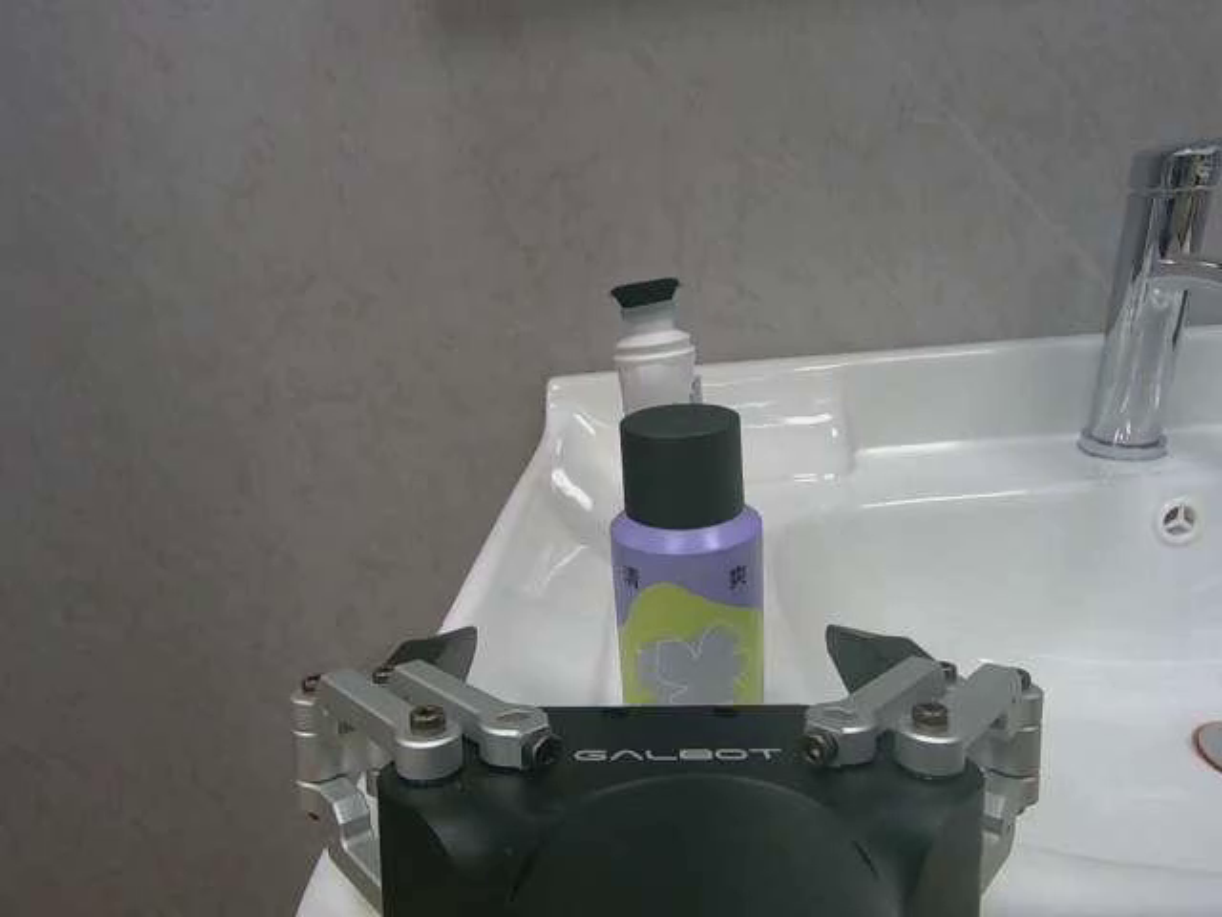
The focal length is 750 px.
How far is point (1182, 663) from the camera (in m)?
0.44
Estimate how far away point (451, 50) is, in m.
0.50
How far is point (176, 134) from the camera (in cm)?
52.5
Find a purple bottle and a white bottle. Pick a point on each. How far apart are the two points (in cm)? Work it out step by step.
Purple bottle: at (686, 554), depth: about 19.7 cm
White bottle: at (653, 344), depth: about 34.5 cm
Offset across the image: about 7.9 cm
Depth offset = 34.5 - 19.7 = 14.8 cm
Total distance = sqrt(offset across the image^2 + depth offset^2) = sqrt(7.9^2 + 14.8^2) = 16.8 cm
